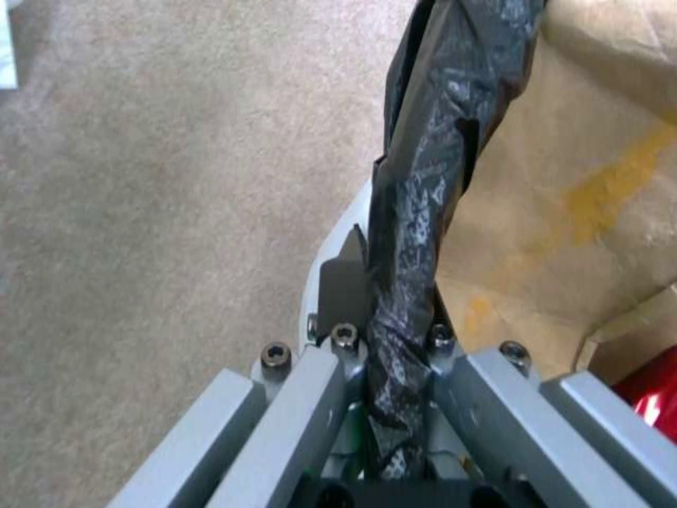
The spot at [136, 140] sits 36.6 cm from the camera.
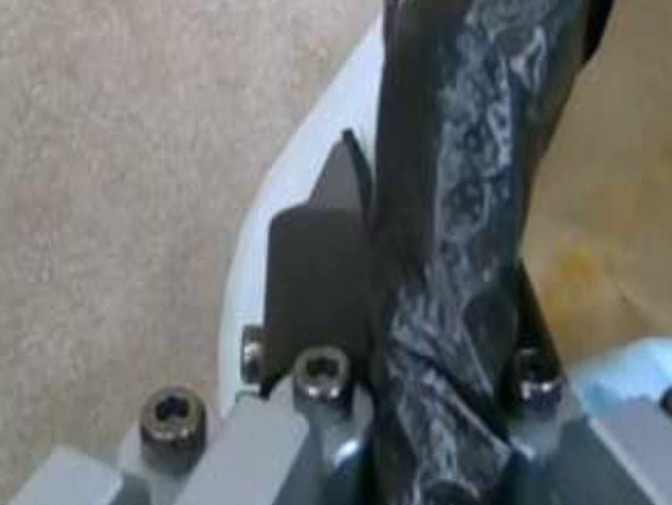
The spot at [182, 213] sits 47.1 cm from the camera.
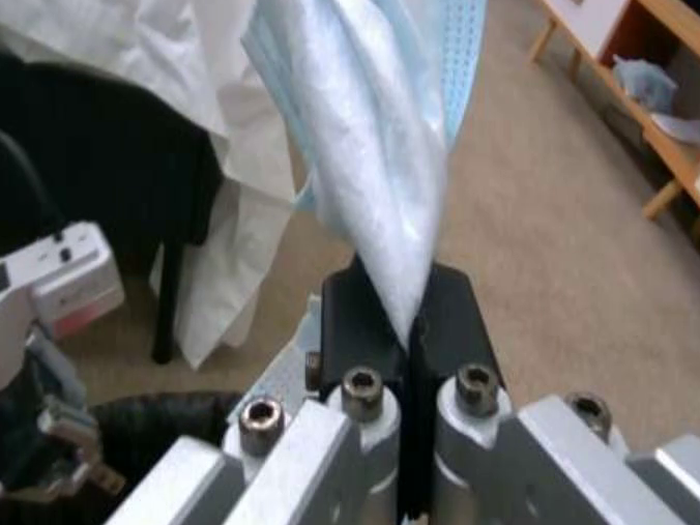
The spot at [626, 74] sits 165.5 cm from the camera.
